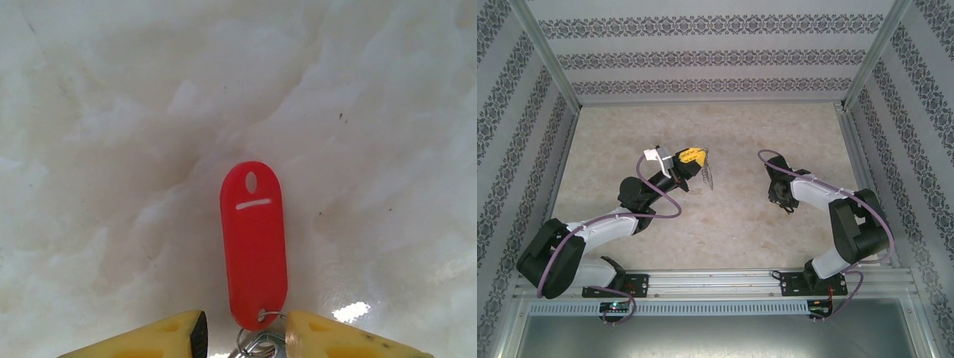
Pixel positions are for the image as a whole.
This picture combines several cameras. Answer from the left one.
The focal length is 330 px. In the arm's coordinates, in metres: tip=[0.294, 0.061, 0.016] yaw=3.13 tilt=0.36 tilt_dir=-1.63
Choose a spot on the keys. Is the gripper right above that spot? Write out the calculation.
Keys: pixel (254, 241)
Spot straight below the gripper: (246, 321)
Offset right in the image ~ 0.003 m
Offset up in the image ~ 0.024 m
Image right, in the arm's axes = (cos(yaw), sin(yaw)) = (cos(3.13), sin(3.13)) = (-1.000, 0.012)
Image up, in the arm's axes = (-sin(yaw), cos(yaw)) = (-0.012, -1.000)
Move = offset right * image right + offset up * image up = 0.003 * (-1.000, 0.012) + 0.024 * (-0.012, -1.000) = (-0.003, -0.024) m
New position = tip + move = (0.294, 0.061) + (-0.003, -0.024) = (0.291, 0.037) m
Length of the move = sqrt((-0.003)**2 + (-0.024)**2) = 0.024 m
Lined up (within 0.02 m)? 0.024 >= 0.02, so no
